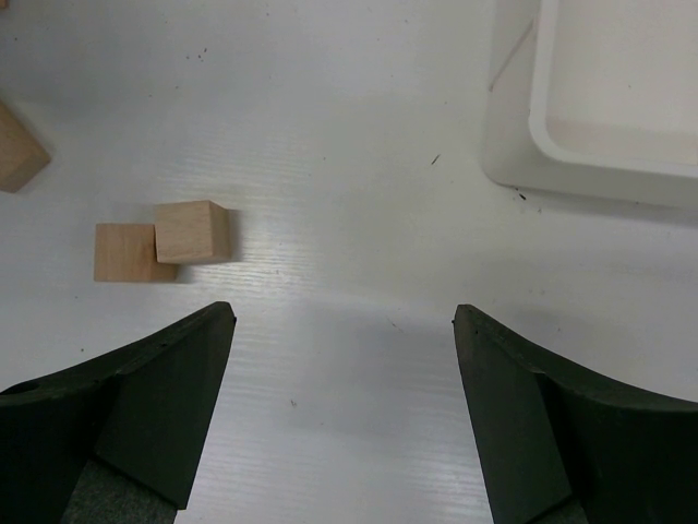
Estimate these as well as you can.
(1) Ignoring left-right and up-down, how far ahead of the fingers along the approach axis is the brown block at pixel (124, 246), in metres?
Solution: 0.062 metres
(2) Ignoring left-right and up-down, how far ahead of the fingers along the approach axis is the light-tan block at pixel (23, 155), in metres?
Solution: 0.111 metres
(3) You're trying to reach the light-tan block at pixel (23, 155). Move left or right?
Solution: left
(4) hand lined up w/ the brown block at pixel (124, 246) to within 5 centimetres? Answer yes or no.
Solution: no
